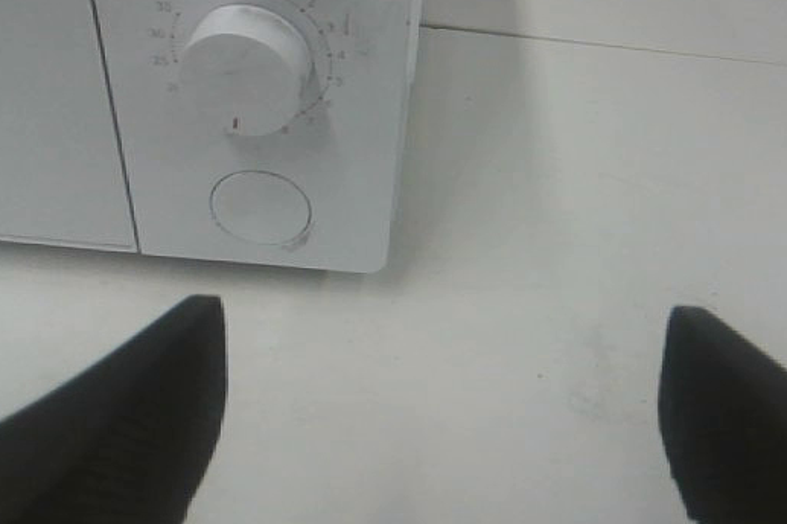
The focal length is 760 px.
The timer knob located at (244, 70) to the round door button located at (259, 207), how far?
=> 2.6 in
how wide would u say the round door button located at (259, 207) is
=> 1.4 in
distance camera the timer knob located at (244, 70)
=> 8.7 in
